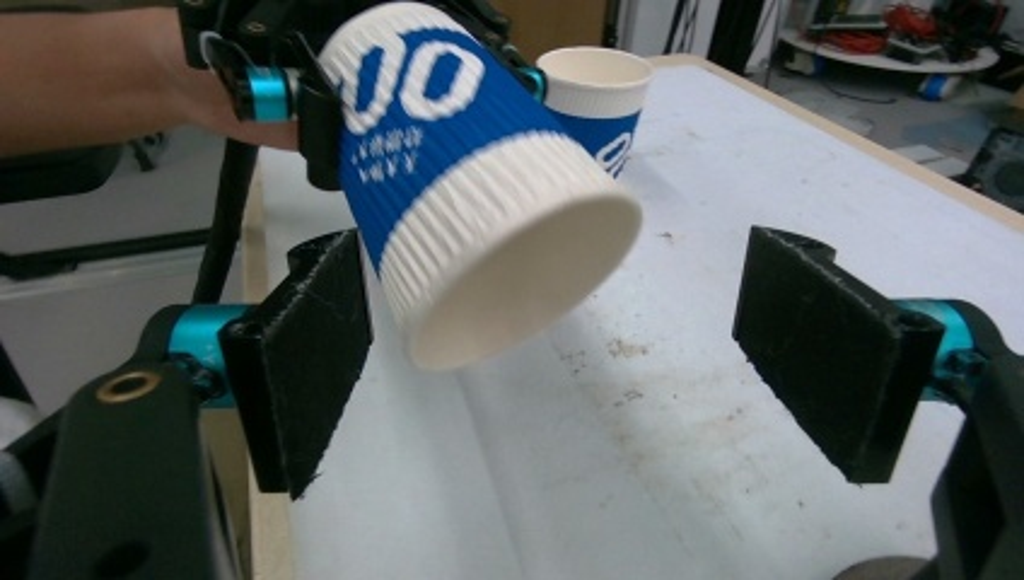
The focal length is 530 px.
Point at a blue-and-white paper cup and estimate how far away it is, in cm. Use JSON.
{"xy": [498, 223], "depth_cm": 11.8}
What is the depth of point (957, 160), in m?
2.07
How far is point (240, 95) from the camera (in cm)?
14.3
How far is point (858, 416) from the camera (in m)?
0.07
